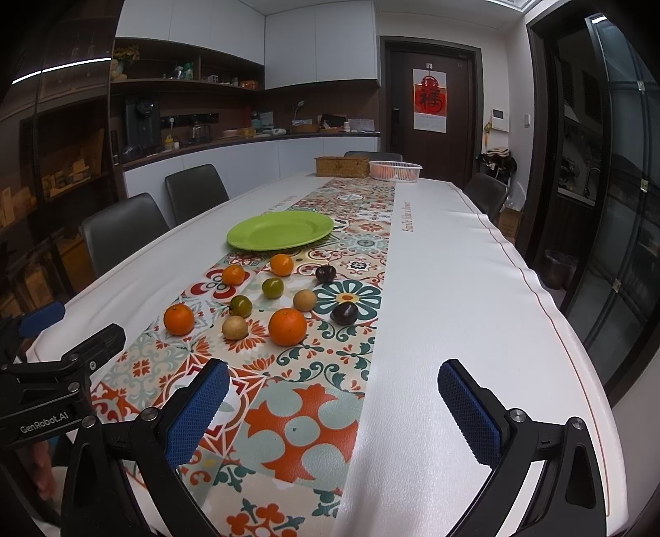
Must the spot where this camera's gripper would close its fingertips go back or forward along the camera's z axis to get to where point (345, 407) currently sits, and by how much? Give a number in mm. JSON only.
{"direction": "forward", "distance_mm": 67}

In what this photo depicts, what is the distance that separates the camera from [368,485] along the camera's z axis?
136mm

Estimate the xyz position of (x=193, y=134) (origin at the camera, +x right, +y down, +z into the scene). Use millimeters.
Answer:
(-1035, -1102, 1422)

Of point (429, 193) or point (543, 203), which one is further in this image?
point (543, 203)

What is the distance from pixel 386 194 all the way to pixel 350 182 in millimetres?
267

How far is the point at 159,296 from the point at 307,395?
0.296m

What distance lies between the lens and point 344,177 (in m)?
1.159

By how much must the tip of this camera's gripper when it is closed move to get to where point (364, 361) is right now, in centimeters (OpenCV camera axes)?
(2.9, 3.8, 10.9)

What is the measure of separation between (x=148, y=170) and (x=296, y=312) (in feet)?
3.873

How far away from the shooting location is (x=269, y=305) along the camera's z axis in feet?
1.035

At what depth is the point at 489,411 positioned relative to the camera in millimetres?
66

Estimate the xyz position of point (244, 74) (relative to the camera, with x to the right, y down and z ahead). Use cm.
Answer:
(-84.0, -196.5, 166.7)

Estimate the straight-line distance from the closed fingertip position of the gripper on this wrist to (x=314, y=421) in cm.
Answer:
9.4

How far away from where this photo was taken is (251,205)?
76.0 centimetres

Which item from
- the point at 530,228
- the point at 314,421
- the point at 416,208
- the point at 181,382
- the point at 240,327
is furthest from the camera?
the point at 530,228

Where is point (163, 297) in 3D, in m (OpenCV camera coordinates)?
(-0.265, 0.021, 0.333)

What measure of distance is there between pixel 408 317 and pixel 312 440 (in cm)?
18.2

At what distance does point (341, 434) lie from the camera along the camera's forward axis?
0.174 meters

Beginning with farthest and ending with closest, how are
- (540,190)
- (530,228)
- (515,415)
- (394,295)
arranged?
1. (530,228)
2. (540,190)
3. (394,295)
4. (515,415)

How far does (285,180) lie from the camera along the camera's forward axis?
1.131 metres

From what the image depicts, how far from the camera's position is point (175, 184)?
3.317 feet

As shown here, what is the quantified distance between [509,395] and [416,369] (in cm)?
10.2

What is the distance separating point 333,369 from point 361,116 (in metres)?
2.402

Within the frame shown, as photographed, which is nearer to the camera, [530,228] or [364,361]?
[364,361]

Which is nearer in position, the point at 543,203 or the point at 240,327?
the point at 240,327

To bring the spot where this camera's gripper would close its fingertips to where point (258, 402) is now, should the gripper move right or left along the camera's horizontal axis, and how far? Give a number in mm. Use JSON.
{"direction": "left", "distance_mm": 67}

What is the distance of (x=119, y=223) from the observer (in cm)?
70.8
